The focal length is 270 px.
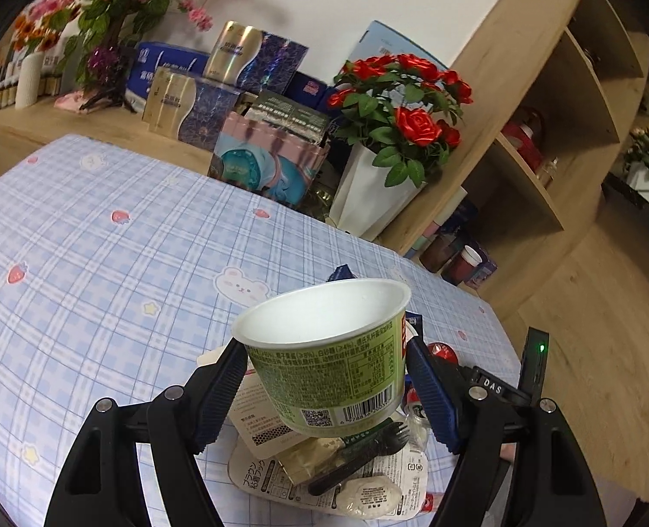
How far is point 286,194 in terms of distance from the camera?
19.14 inches

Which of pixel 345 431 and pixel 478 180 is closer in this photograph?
pixel 345 431

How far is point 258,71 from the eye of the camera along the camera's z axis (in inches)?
19.27

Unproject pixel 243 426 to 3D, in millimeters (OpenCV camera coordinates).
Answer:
(-60, 119, 162)

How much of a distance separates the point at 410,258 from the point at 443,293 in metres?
0.131

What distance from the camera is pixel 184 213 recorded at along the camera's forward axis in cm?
33.2

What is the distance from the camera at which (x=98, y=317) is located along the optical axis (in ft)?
0.563

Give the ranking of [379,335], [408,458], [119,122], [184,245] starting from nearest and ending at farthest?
[379,335] → [408,458] → [184,245] → [119,122]

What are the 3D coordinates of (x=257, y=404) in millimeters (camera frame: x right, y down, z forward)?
(-53, 110, 183)

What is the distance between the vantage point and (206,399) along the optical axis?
0.230 feet

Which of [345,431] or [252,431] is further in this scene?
[252,431]

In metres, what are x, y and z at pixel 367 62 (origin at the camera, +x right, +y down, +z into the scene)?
(0.084, -0.399, 0.413)

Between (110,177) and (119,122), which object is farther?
(119,122)

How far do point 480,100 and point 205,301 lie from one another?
2.142 feet

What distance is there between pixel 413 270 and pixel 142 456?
1.885ft

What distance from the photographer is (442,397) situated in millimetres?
72

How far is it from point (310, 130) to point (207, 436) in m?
0.594

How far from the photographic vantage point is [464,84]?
0.363 metres

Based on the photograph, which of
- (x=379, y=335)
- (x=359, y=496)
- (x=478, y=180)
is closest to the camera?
(x=379, y=335)

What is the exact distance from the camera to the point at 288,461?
0.160 metres

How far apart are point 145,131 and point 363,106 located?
53.9cm

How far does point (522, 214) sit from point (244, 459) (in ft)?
3.120

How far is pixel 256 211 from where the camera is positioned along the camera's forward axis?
0.427m
